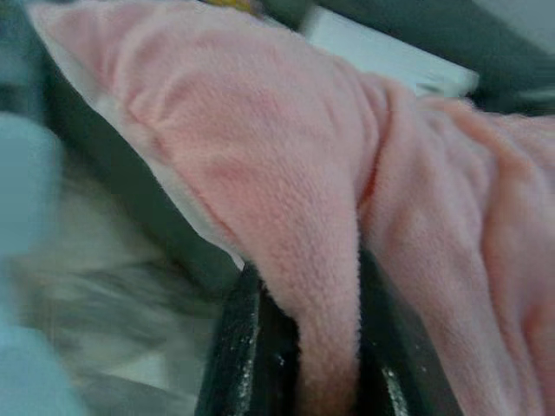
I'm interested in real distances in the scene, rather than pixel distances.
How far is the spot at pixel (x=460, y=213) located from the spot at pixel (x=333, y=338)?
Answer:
6.4 centimeters
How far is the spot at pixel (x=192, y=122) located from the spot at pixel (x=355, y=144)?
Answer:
4.5 centimeters
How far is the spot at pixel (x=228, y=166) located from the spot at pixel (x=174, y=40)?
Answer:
5.2 centimeters
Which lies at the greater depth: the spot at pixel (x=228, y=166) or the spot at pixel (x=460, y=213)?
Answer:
the spot at pixel (x=460, y=213)
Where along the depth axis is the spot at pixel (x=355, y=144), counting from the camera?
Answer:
9.7 centimeters
